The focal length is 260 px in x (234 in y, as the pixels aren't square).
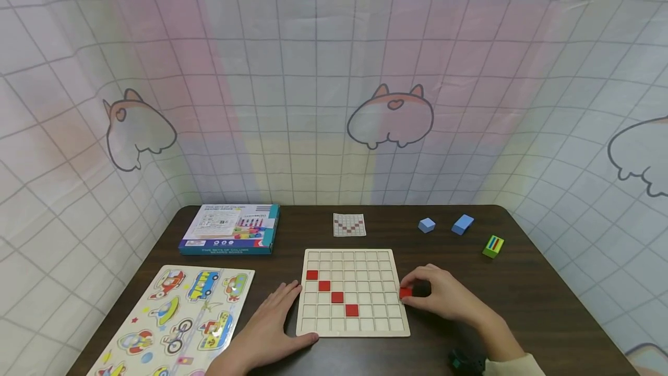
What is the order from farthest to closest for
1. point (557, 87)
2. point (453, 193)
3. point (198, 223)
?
1. point (453, 193)
2. point (198, 223)
3. point (557, 87)

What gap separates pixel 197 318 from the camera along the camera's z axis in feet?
1.738

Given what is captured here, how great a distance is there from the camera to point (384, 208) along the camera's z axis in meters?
0.815

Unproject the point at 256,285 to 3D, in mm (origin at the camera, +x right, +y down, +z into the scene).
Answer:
(-179, 246, 591)

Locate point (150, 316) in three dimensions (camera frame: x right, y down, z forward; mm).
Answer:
(-380, 293, 534)

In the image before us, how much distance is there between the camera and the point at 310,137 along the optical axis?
654 millimetres

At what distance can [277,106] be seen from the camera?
23.61 inches

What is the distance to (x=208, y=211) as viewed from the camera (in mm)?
745

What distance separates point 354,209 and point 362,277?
0.817 feet

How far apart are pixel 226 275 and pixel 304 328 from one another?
22.9 cm

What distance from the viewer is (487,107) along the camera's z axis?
59.4 cm

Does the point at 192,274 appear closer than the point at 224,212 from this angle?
Yes

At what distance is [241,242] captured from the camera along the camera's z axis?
0.656 m

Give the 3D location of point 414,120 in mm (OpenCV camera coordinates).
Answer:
(192, -182, 627)

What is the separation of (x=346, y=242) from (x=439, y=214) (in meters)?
0.310

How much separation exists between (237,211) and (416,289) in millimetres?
524

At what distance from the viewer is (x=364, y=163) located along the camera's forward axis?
71.3 cm

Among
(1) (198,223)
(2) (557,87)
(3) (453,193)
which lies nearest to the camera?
(2) (557,87)

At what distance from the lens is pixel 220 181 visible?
0.753 meters

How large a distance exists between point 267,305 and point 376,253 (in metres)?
0.291

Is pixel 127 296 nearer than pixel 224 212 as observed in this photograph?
Yes

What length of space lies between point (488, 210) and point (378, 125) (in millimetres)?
503
